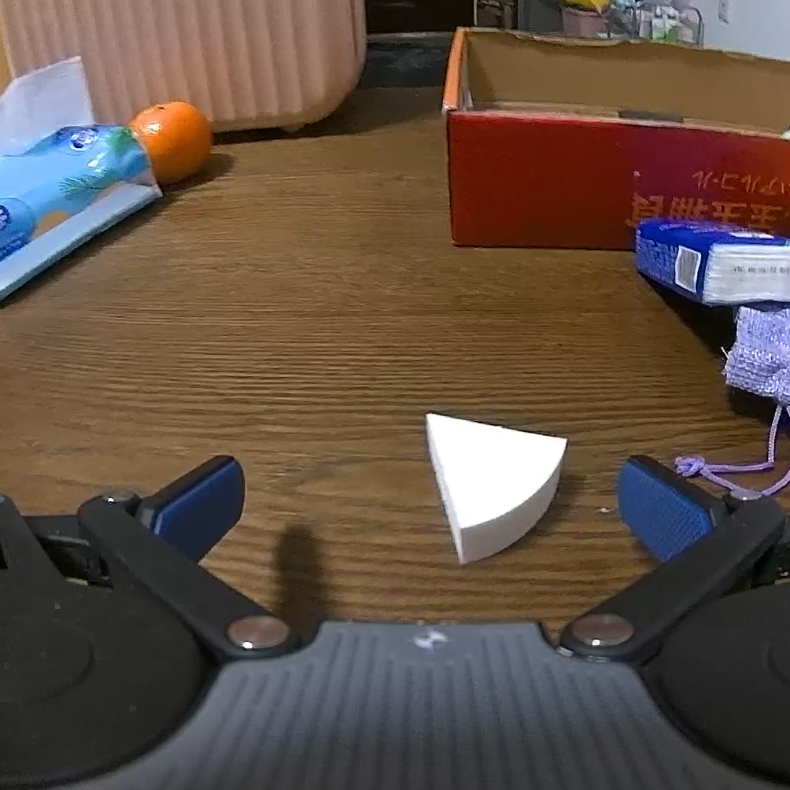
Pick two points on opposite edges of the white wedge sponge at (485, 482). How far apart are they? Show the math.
Physical size: about 4.1 cm
Opposite edges: (470, 563), (497, 426)
Size in the image = sqrt((497 - 470)^2 + (563 - 426)^2) = 140 px
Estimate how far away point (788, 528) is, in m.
0.09
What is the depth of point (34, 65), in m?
0.37
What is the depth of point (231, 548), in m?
0.16
